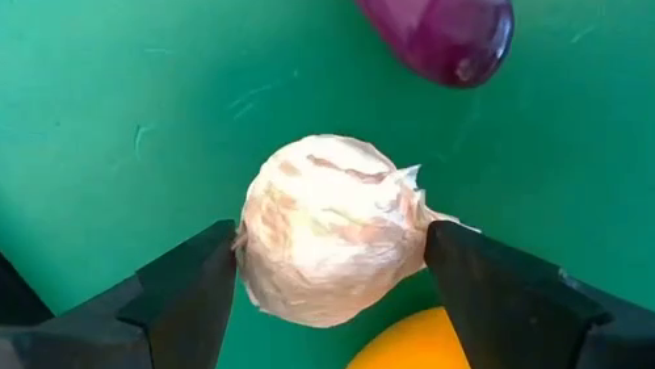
**So how far away from us is the spot at (19, 192) in this picture?
A) 1 inch
B) 5 inches
C) 3 inches
D) 2 inches**
B

**The spot at (131, 185) is less than 3 inches from camera, true?
A) Yes
B) No**
B

**What's the distance to the spot at (637, 259) from the camera position?
A) 5 inches
B) 16 inches
C) 9 inches
D) 3 inches**
A

**Depth of the spot at (649, 152) from the viewer?
A) 3 inches
B) 5 inches
C) 8 inches
D) 14 inches**
B

